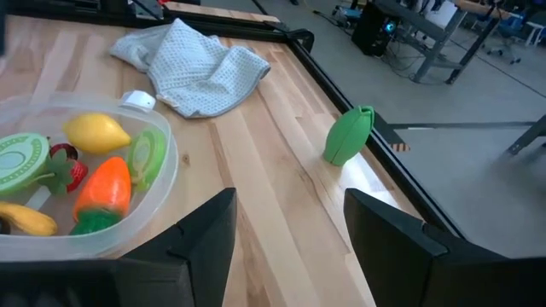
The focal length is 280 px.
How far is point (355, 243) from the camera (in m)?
0.098
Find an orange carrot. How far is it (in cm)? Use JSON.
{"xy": [105, 194], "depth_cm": 22.5}
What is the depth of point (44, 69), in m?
0.393
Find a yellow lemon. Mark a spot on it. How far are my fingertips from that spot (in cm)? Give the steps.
Where the fingertips would meet: pixel (299, 200), depth ≈ 10.9 cm
Yellow lemon: pixel (95, 135), depth ≈ 27.8 cm
Ahead = object depth - fingertip depth = 27.8 - 10.9 = 16.9 cm
Right of the fingertips ≈ -18.7 cm
Down from the fingertips ≈ -3.6 cm
Straight-line distance = √(ahead² + right² + down²) = √(16.9² + (-18.7)² + (-3.6)²) = 25.5 cm
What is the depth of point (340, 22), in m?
3.980
